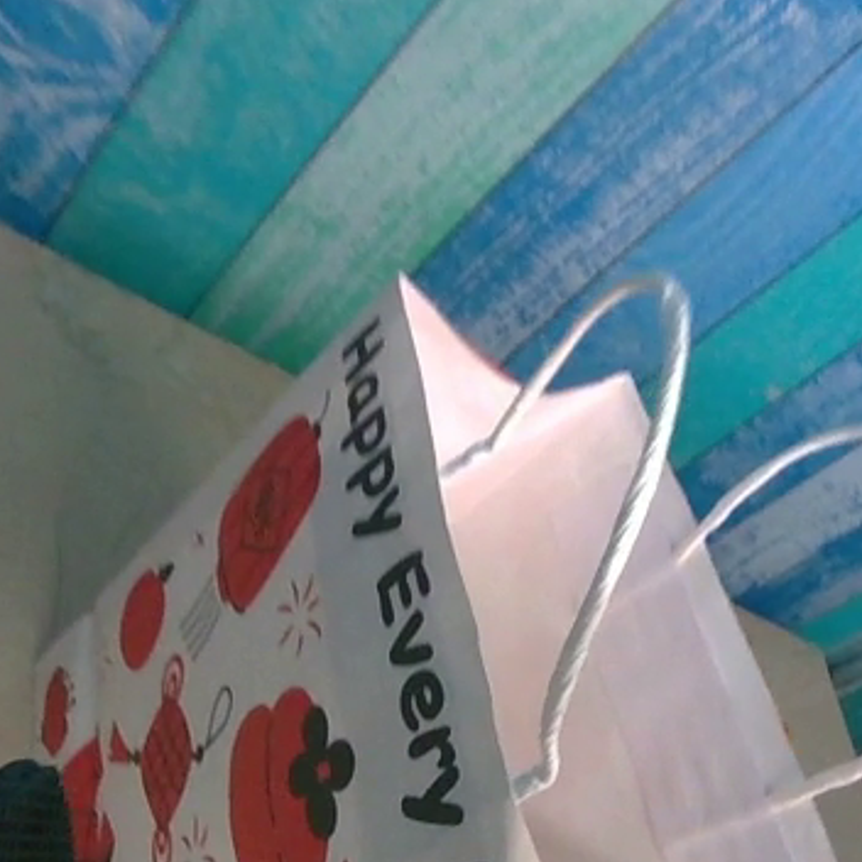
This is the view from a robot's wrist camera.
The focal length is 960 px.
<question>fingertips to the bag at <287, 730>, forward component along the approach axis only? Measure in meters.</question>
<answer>about 0.122m</answer>
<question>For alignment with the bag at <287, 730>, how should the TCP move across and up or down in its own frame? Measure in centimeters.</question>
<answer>left 5.1cm and down 10.0cm</answer>
